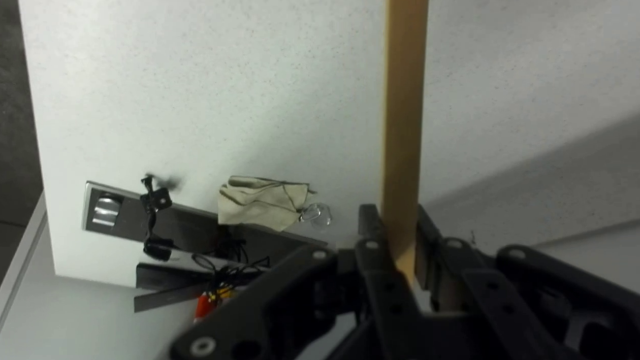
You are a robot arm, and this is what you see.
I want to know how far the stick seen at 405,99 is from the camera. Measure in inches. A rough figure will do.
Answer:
5
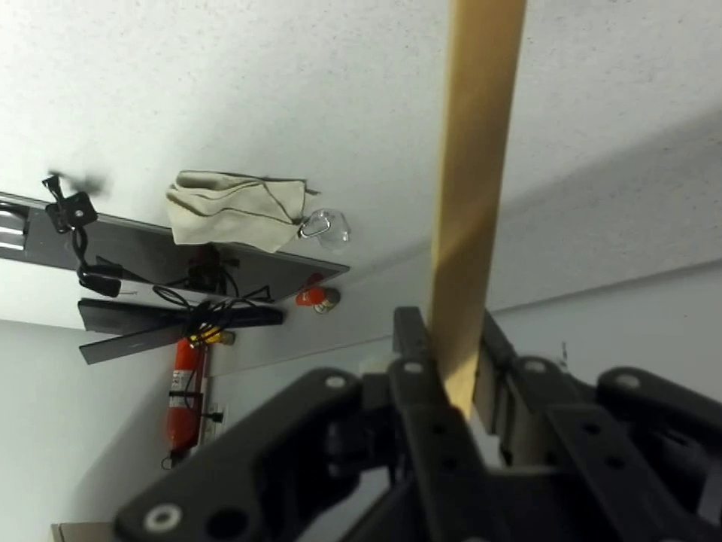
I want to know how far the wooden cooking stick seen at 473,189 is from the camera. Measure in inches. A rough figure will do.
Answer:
5
